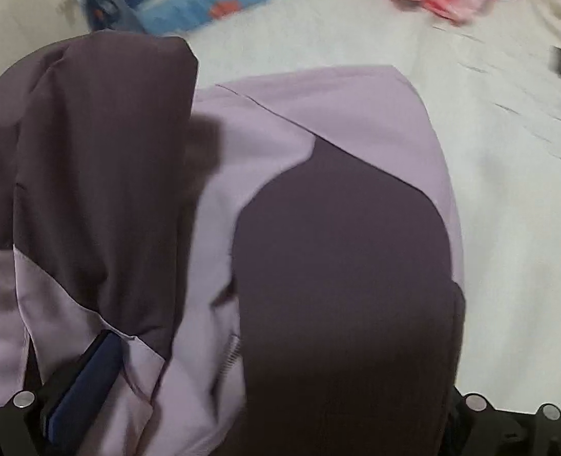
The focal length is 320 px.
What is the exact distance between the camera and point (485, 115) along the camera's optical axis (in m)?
0.375

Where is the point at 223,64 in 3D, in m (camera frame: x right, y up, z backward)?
(-0.143, 0.438, -0.757)

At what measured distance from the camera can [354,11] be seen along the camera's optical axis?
2.114ft

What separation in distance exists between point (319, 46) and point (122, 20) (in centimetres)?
81.5

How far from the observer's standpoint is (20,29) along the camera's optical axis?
2.742 feet

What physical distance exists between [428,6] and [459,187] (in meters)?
0.472

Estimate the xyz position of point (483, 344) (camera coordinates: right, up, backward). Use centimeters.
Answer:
(18.3, -9.8, -22.5)

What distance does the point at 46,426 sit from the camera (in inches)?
2.01

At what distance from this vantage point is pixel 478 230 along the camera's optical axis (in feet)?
0.947

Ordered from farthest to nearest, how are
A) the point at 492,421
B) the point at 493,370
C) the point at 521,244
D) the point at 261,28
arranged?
1. the point at 261,28
2. the point at 521,244
3. the point at 493,370
4. the point at 492,421

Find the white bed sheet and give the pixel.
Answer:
(529,229)

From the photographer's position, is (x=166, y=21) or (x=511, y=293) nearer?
(x=511, y=293)

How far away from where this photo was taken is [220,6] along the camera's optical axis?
0.849 m

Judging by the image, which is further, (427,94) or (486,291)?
(427,94)

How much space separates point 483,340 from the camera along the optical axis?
0.744 feet

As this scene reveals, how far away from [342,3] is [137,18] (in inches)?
28.77

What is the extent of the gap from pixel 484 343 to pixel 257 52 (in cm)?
76.9

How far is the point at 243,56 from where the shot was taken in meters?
0.736
